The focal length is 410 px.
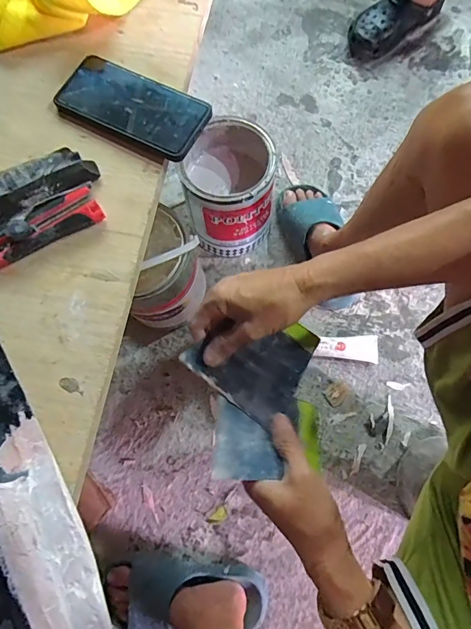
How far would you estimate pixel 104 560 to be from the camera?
68.5 centimetres

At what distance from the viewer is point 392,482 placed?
0.721 meters

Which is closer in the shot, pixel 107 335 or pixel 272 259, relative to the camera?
pixel 107 335

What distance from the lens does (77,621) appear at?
300 mm

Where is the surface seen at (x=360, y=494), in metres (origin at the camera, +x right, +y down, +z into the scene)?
(0.219, 0.315, 0.721)

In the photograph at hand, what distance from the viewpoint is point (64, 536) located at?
1.042 ft

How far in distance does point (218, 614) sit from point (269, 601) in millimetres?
162

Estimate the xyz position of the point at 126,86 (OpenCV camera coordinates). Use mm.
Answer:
(-121, -253, 457)

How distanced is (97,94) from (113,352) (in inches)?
11.31

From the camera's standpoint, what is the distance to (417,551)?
0.436 metres

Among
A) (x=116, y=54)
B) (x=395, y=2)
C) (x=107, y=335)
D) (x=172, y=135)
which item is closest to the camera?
(x=107, y=335)

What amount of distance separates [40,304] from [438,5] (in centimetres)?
111.0

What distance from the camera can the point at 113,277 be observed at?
40.4cm

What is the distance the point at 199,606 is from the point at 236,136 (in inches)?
30.36

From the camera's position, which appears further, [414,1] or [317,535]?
[414,1]

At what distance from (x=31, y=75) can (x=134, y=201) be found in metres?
0.214

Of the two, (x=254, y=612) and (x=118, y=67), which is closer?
(x=118, y=67)

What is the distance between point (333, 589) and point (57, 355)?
0.986ft

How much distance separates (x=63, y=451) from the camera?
1.171 feet

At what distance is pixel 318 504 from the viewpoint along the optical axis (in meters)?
0.334

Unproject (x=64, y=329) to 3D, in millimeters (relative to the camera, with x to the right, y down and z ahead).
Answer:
(-162, 15, 389)

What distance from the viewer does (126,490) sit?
736 millimetres

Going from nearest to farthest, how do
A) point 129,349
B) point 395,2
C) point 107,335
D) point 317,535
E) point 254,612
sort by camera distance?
1. point 317,535
2. point 107,335
3. point 254,612
4. point 129,349
5. point 395,2
